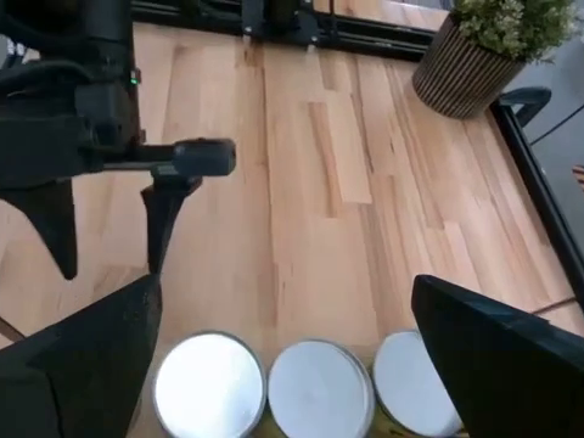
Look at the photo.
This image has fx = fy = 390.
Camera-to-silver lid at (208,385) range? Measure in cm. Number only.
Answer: 23.5
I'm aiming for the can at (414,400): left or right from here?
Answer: right
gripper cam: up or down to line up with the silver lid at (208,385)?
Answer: down
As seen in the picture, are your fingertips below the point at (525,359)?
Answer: no
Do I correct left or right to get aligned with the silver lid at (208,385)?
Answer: left
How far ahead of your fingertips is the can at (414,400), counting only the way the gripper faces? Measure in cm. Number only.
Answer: 10.0
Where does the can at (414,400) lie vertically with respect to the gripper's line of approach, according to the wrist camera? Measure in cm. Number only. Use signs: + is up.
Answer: -14.2
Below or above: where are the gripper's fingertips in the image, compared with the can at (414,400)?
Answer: above
